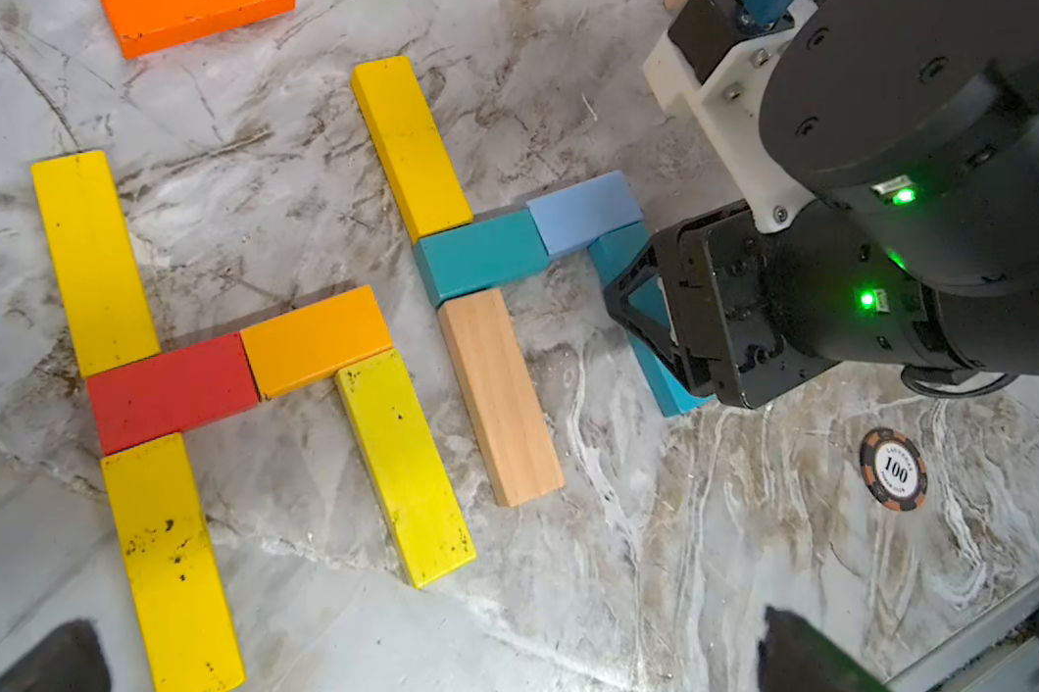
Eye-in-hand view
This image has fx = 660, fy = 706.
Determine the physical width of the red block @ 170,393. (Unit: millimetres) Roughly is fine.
Approx. 30 millimeters
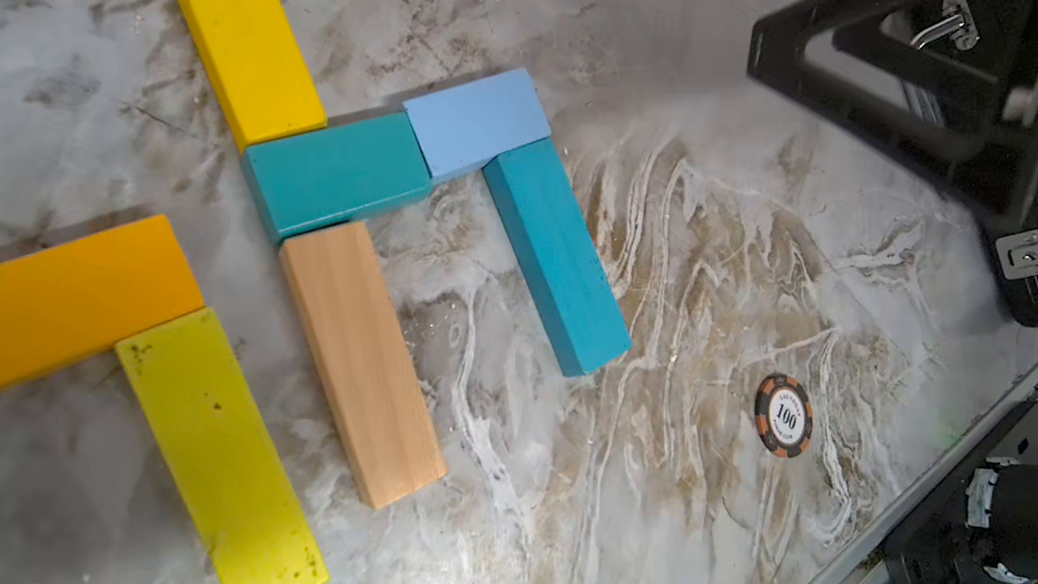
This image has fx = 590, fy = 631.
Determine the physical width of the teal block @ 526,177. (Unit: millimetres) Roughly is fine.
Approx. 32 millimeters
